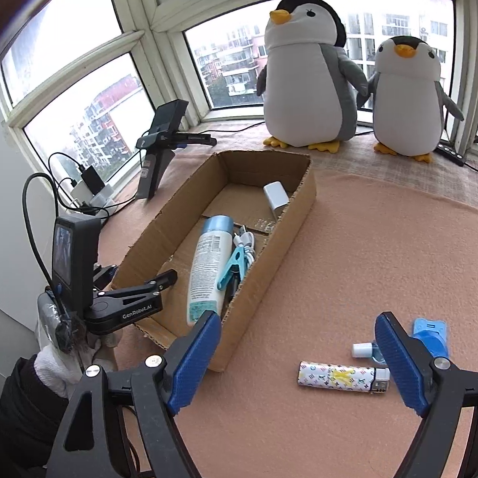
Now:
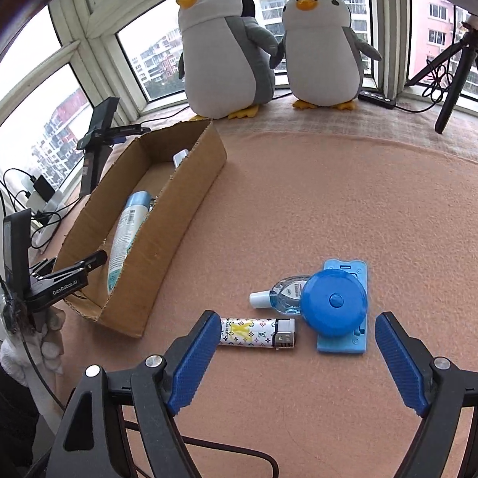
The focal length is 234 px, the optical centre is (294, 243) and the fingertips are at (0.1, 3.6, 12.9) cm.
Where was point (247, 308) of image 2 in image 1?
[345, 356]
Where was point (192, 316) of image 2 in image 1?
[287, 358]
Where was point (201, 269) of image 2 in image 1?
[296, 312]
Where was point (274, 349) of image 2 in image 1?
[368, 393]
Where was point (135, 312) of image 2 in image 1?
[226, 349]
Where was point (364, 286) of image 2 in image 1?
[444, 343]
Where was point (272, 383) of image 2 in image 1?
[361, 421]
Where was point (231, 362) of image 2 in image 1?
[327, 403]
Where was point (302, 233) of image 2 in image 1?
[395, 291]
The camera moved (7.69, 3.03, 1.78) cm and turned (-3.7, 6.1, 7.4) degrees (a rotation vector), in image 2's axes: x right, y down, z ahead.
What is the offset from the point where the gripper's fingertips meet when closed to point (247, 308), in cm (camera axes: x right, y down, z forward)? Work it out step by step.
In image 1: (345, 356)
Lens distortion: too large to triangulate
Depth by eye ≈ 18.8 cm
Right of the camera ≈ -3.9 cm
Down from the camera ≈ 5.5 cm
Offset = (right, down, depth) − fingertips = (-3.9, 5.5, 18.8) − (0.1, 3.6, 12.9) = (-4.0, 1.9, 5.9) cm
Between the fingers? no
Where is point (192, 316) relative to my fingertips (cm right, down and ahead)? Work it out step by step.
In image 1: (287, 358)
Lens distortion: too large to triangulate
Depth by eye ≈ 19.0 cm
Right of the camera ≈ -9.2 cm
Down from the camera ≈ 6.6 cm
Offset = (right, down, depth) − fingertips = (-9.2, 6.6, 19.0) − (0.1, 3.6, 12.9) = (-9.3, 3.0, 6.1) cm
Between the fingers? no
